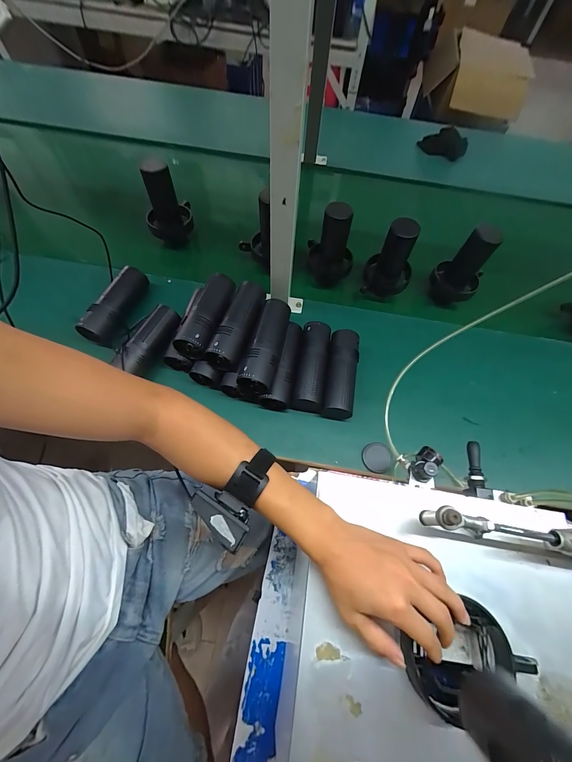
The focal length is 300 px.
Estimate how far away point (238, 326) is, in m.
0.508
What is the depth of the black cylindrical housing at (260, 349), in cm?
52.4
